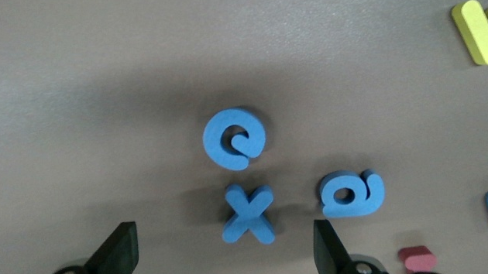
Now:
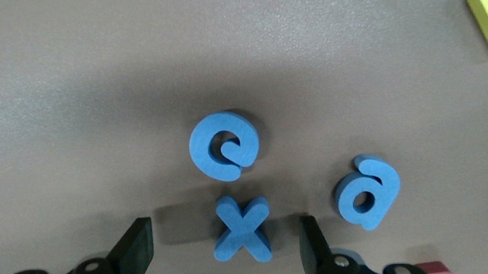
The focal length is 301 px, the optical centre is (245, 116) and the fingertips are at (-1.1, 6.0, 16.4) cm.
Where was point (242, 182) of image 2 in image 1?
[249, 171]
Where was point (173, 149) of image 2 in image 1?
[186, 142]
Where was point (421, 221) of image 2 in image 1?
[408, 210]
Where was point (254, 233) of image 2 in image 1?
[259, 217]
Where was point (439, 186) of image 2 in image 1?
[425, 179]
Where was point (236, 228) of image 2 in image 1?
[243, 213]
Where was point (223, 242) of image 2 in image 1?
[230, 226]
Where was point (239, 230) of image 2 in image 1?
[246, 215]
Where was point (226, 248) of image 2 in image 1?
[233, 231]
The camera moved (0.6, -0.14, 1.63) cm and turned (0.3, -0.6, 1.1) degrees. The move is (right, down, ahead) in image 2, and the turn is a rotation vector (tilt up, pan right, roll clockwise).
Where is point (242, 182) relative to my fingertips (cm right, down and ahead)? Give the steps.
Match in image 1: (249, 171)
Lens distortion: small, but the shift is too small to rely on once the turn is undone
Estimated depth: about 14.8 cm
Right of the camera = (x - centre x) * depth / focal length = (242 - 245) * 14.8 / 301 = -0.1 cm
Down from the camera = (y - centre y) * depth / focal length = (182 - 116) * 14.8 / 301 = 3.2 cm
From the fingertips = (right, down, depth) - fingertips = (-0.1, 3.2, 14.8) - (-1.1, 6.0, 16.4) = (1.0, -2.8, -1.6) cm
Is that point where the fingertips would close? no
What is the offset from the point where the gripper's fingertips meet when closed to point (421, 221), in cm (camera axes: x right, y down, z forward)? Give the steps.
Match in image 1: (408, 210)
Lens distortion: small, but the shift is too small to rely on once the turn is undone
Estimated depth: about 14.8 cm
Right of the camera: about 8.8 cm
Down from the camera: about 5.2 cm
From the fingertips = (right, down, depth) - fingertips = (8.8, 5.2, 14.8) - (-1.1, 6.0, 16.4) = (9.9, -0.8, -1.6) cm
Is that point where the fingertips would close? no
